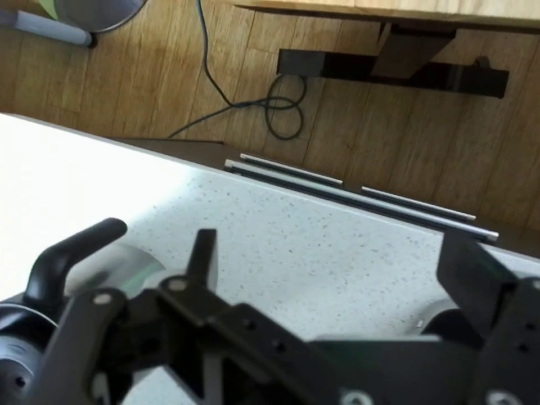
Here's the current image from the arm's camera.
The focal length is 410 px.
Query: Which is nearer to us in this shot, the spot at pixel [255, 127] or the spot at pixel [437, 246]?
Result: In this photo, of the spot at pixel [255, 127] and the spot at pixel [437, 246], the one closer to the camera is the spot at pixel [437, 246].
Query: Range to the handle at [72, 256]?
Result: The handle at [72, 256] lies at roughly 328 millimetres from the camera.
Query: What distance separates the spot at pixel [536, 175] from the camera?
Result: Along the camera's viewing axis, the spot at pixel [536, 175] is 1249 millimetres out.
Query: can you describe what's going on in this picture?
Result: a camera looks down past a black gripper at a pale speckled counter, with something that has a black handle at the left. beyond the counter's edge there's a wooden floor with a dark cable looped on it. a light wood surface with a dark metal support below it shows at the top right.
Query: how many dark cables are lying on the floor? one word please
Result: one
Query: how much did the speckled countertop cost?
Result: i can't tell its price from a photo.
